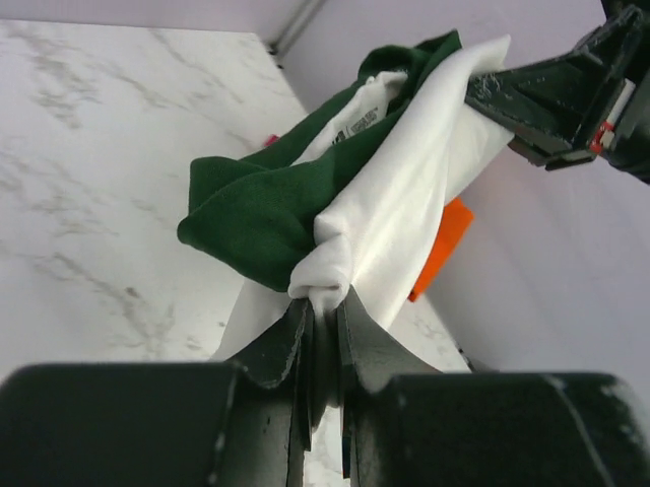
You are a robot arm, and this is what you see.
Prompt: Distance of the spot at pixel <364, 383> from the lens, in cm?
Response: about 6.4 centimeters

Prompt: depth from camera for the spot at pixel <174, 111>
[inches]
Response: about 19.8 inches

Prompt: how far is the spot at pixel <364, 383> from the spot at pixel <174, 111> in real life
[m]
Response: about 0.520 meters

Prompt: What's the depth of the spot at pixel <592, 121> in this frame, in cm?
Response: about 25.2 centimeters

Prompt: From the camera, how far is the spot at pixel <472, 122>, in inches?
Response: about 10.5 inches

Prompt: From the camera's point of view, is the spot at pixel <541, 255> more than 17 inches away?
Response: yes

